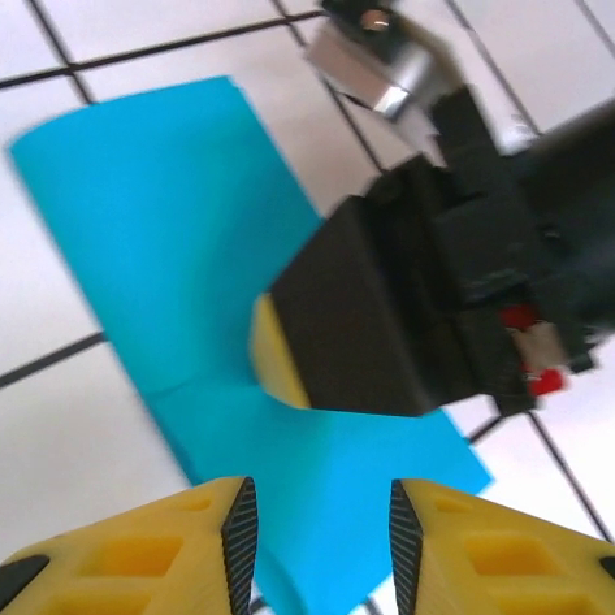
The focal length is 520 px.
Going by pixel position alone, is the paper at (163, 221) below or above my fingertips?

Above

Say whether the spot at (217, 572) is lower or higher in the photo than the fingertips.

Lower

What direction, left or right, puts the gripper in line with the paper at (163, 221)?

Left

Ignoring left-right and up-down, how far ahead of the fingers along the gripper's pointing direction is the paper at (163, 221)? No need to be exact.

11 cm

